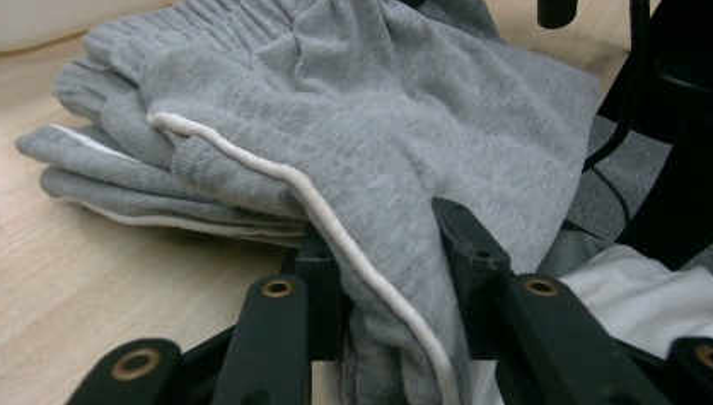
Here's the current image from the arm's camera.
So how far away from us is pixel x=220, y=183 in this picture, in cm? 8.8
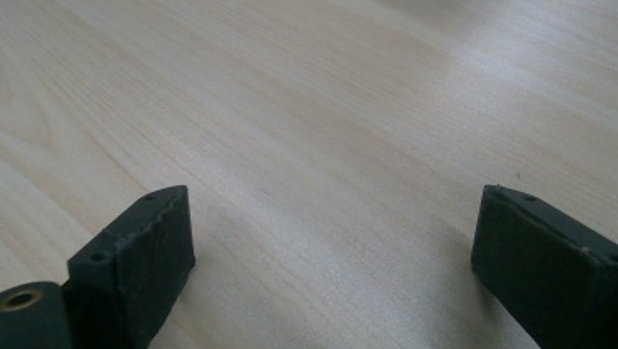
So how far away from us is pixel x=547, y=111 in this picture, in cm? 13.4
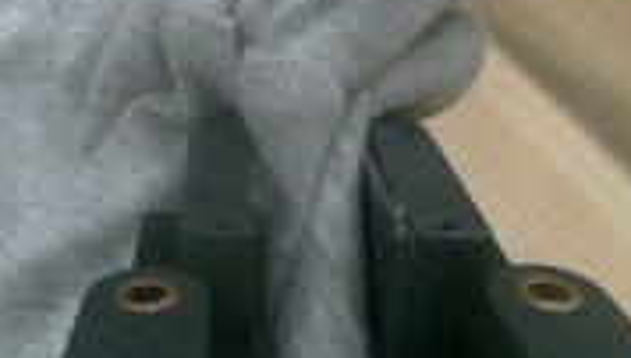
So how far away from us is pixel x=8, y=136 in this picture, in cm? 12.2
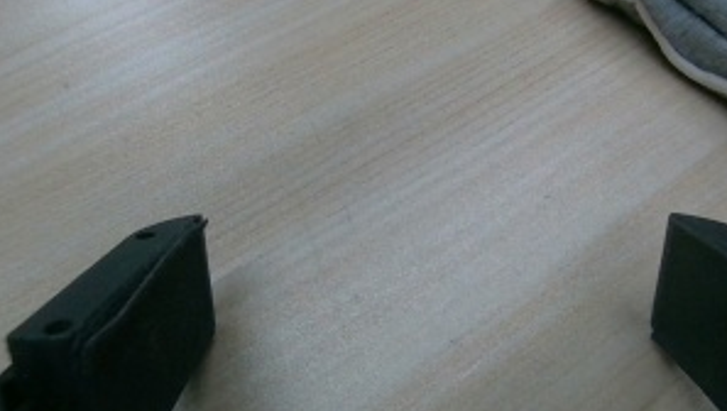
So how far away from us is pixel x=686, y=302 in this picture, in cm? 7.9
